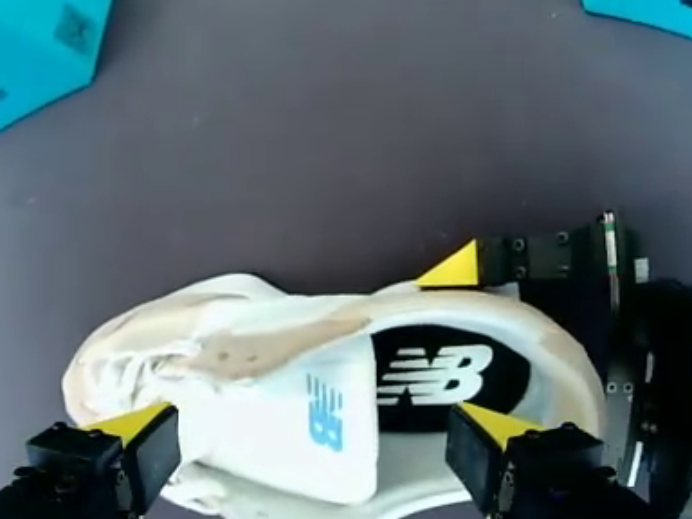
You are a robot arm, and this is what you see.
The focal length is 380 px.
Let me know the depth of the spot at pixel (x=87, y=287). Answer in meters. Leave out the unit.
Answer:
0.246
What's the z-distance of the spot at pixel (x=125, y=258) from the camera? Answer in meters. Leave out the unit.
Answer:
0.241
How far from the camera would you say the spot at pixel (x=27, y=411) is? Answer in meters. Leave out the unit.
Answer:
0.256
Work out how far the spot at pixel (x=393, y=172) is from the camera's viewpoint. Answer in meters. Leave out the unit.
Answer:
0.217
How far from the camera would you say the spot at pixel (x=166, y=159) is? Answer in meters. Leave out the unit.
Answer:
0.239
